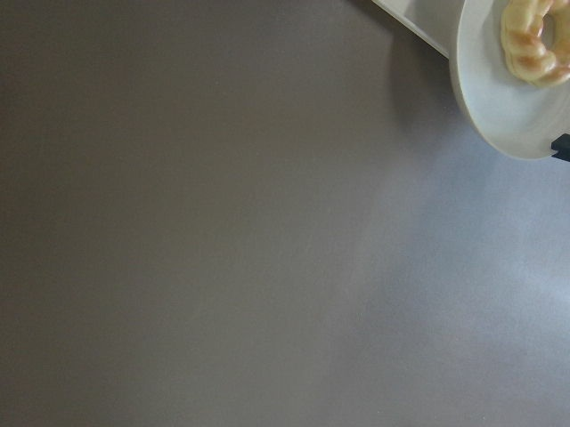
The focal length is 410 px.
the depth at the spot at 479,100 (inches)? The camera is 15.2 in from the spot at 479,100.
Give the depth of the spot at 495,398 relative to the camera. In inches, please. Approximately 21.3 in.
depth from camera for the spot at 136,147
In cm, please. Looks like 28.7 cm.
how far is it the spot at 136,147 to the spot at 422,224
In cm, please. Roughly 28.4 cm in a straight line.
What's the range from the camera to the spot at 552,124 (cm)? It's about 41.2 cm away.
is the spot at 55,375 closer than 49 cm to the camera Yes
